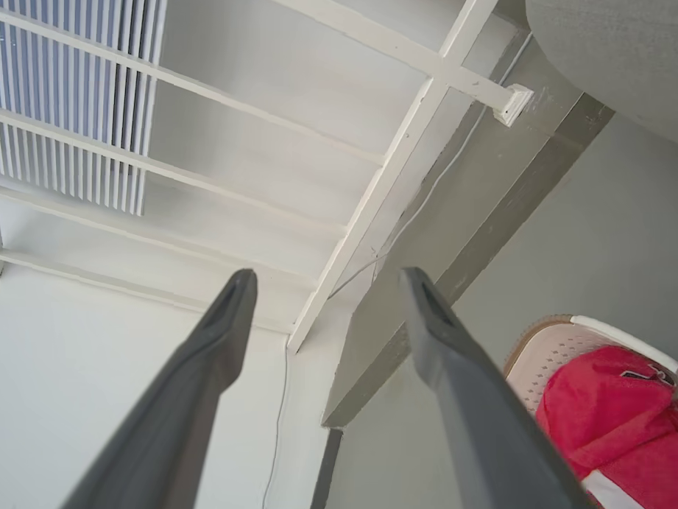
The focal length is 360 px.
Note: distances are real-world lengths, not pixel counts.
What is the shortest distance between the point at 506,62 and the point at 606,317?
0.587 m

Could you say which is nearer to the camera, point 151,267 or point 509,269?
point 509,269

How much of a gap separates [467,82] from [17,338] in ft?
4.036

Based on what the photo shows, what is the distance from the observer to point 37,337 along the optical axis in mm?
890

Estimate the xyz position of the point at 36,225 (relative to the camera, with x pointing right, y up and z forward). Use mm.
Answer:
(-821, 79, 905)

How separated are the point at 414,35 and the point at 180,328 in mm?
983

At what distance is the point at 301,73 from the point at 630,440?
905 mm

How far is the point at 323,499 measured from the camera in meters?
1.117

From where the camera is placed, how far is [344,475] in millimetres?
1059

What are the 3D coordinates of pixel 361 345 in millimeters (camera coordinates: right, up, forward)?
(63, -268, 1060)

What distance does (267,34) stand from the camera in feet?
2.727

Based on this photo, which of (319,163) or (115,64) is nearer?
(115,64)

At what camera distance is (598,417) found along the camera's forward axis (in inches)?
15.47

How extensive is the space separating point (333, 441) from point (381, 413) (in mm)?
274

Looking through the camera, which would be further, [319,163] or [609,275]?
[319,163]

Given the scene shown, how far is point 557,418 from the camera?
0.433 meters

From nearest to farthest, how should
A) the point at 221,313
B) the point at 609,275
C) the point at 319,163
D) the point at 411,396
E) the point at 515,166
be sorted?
1. the point at 221,313
2. the point at 609,275
3. the point at 515,166
4. the point at 411,396
5. the point at 319,163

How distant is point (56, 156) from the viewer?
2.674ft

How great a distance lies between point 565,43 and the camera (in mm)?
317

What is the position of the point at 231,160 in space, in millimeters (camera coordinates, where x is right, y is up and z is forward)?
(-307, 266, 1005)

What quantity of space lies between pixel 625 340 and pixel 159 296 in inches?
39.49

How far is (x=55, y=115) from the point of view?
74.9 cm

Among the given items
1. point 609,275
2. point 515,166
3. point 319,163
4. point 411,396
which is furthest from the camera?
point 319,163
